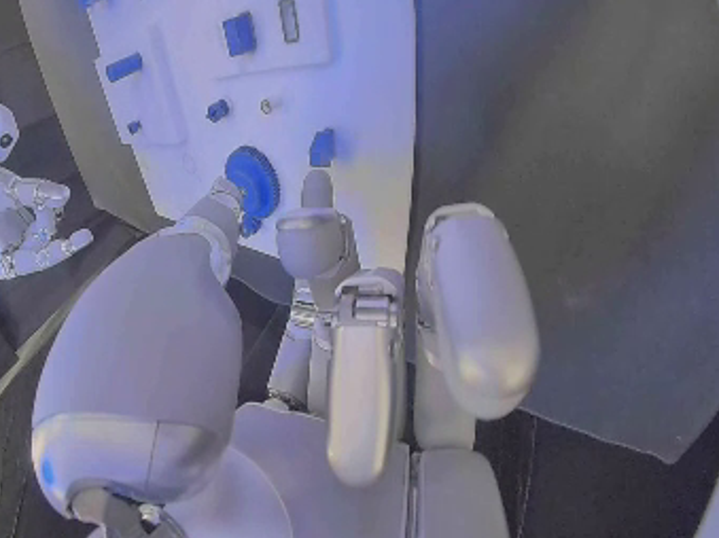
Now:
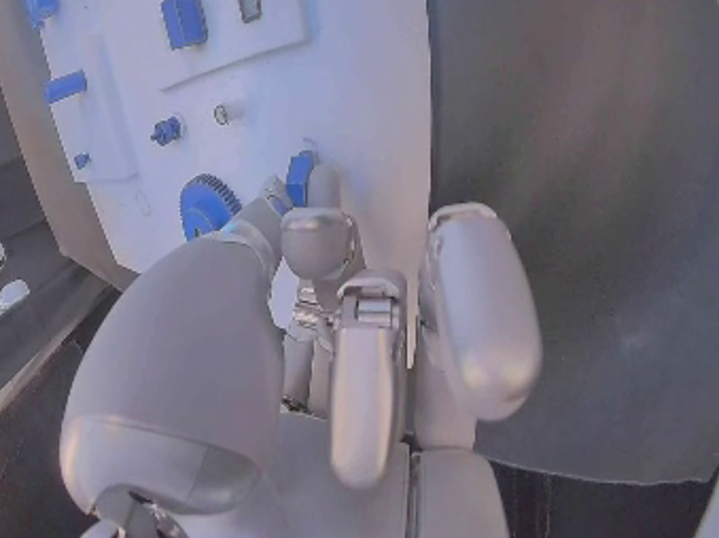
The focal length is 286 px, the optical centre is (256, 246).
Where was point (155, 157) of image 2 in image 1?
[206, 129]
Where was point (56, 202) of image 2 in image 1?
[94, 159]
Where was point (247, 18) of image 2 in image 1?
[288, 39]
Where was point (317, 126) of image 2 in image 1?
[336, 120]
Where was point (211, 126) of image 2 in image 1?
[256, 112]
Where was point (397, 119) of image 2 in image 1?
[393, 122]
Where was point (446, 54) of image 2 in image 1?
[429, 80]
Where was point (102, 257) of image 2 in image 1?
[141, 208]
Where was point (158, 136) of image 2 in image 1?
[210, 115]
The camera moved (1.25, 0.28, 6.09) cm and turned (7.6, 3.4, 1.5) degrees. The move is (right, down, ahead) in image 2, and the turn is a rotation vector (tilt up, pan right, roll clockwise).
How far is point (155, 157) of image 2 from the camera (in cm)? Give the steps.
Match in image 1: (206, 129)
Lens distortion: too large to triangulate
Estimated depth ≈ 22.5 cm
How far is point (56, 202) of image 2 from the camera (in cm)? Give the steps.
Match in image 1: (94, 159)
Lens distortion: too large to triangulate
Estimated depth ≈ 50.8 cm
